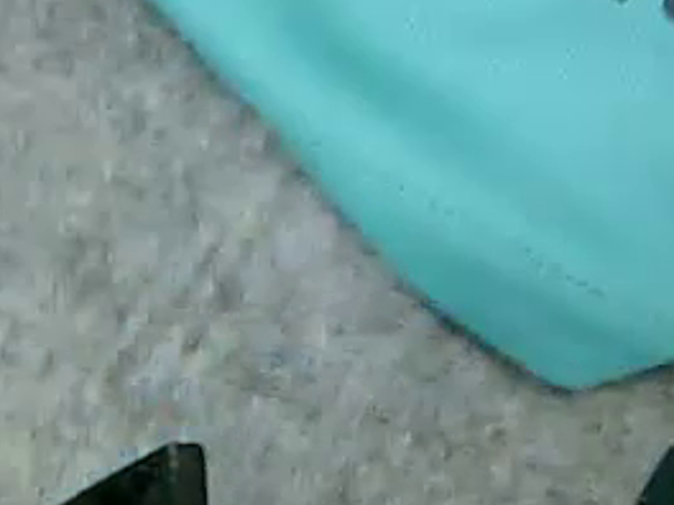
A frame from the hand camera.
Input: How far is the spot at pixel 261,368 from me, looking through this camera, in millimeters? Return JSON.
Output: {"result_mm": 182}
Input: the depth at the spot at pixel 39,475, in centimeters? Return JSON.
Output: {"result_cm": 18.4}
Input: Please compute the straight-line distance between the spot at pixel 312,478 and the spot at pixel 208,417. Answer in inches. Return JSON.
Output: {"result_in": 0.8}
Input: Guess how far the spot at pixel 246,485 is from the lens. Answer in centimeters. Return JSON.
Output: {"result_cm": 18.7}
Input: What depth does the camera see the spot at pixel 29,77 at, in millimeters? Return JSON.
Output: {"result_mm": 168}
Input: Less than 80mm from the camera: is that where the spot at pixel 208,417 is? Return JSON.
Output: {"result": false}
